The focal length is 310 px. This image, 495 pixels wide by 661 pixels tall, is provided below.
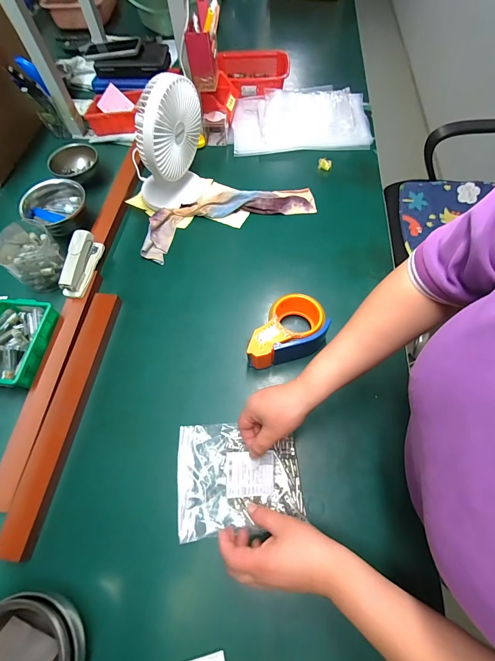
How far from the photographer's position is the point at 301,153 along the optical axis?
74.2 centimetres

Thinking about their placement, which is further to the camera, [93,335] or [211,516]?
[93,335]

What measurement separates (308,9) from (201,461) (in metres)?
1.695

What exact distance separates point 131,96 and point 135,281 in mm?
559

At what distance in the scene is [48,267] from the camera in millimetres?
576

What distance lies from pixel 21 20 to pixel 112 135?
23.6cm

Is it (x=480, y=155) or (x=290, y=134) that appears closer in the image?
(x=290, y=134)

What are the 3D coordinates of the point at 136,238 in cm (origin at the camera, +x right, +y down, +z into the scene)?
(-23.5, -19.3, 65.3)

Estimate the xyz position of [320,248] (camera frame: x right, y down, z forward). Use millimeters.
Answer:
(148, -167, 633)

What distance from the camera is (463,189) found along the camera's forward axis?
1.062 meters

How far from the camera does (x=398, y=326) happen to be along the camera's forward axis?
326 mm

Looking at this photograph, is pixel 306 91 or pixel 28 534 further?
pixel 306 91

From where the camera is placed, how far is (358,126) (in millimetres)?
746

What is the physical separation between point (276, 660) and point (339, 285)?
54.4cm

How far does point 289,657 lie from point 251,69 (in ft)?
4.233

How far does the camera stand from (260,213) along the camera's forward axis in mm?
671

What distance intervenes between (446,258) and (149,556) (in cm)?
55.2

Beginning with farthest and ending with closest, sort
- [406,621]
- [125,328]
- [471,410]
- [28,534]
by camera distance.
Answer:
[125,328], [28,534], [406,621], [471,410]

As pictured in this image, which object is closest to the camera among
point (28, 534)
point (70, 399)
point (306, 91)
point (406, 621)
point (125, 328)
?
point (406, 621)

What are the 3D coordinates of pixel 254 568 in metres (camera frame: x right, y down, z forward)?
(0.007, 0.242, 0.315)

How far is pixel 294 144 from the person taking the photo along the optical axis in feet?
2.422

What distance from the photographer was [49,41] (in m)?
1.107

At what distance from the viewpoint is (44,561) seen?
16.30 inches
